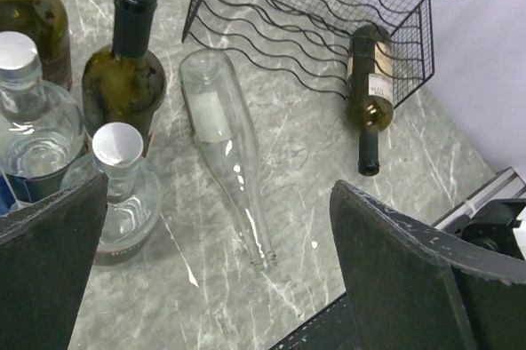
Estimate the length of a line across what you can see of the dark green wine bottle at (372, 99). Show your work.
Real size: about 6.8 cm
Endpoints: (348, 98), (393, 101)
Size in the image = sqrt((393 - 348)^2 + (101 - 98)^2) = 45 px
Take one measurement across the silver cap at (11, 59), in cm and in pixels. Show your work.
Real size: about 3.6 cm
Endpoints: (5, 31), (16, 79)
Size in the image = sqrt((16 - 5)^2 + (79 - 31)^2) = 49 px
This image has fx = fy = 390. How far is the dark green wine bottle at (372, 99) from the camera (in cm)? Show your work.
Depth = focal length * real size / size in the image = 390 * 6.8 / 45 = 58.9 cm
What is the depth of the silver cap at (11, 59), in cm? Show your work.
Depth = focal length * real size / size in the image = 390 * 3.6 / 49 = 28.7 cm
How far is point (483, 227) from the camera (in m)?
0.48
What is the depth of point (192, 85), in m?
0.56
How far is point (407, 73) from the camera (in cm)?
77.8
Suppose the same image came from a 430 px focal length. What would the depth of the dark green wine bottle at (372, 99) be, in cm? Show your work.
Depth = focal length * real size / size in the image = 430 * 6.8 / 45 = 65.0 cm
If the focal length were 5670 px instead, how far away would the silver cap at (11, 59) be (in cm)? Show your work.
Depth = focal length * real size / size in the image = 5670 * 3.6 / 49 = 416.6 cm
